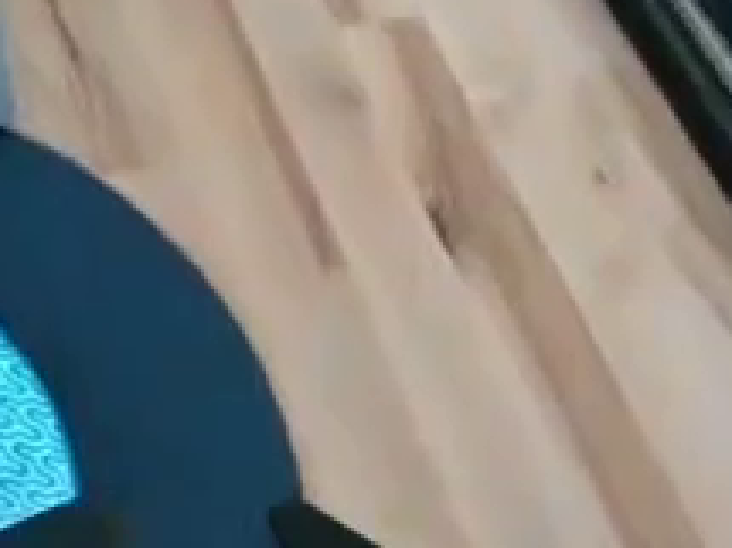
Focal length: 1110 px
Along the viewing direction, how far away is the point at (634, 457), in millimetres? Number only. 463
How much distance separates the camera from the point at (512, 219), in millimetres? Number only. 508
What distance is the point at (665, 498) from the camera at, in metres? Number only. 0.458
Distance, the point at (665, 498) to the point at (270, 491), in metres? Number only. 0.156
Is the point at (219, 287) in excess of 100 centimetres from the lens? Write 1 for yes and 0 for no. 0
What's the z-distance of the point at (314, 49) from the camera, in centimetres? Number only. 52.6
